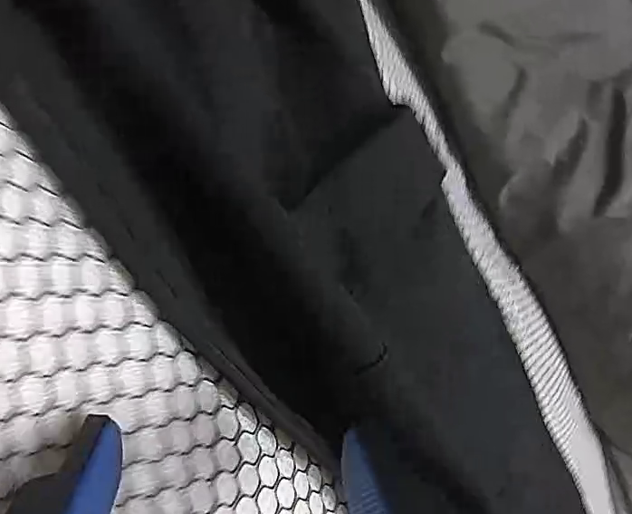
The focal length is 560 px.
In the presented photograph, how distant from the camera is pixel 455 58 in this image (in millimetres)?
455

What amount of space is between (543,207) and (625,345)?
0.632 feet

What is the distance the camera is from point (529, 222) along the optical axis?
1.664ft

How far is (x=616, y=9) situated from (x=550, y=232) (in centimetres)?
28.8

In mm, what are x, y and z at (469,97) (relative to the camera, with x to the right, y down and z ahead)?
(137, -140, 467)

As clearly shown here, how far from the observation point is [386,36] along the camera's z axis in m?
0.452

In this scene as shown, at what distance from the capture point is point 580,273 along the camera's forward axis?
0.521m

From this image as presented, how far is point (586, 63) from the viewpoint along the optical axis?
1.624 ft

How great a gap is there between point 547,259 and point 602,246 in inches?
2.40

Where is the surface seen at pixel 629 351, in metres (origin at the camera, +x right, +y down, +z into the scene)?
(0.352, 0.095, 0.546)

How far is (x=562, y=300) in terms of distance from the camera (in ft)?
1.773

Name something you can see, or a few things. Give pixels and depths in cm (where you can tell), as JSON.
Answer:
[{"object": "pants", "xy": [247, 109]}, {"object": "grey duvet", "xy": [564, 36], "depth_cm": 48.0}]

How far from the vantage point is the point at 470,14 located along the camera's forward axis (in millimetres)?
440

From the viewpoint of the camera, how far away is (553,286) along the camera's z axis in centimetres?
53.5
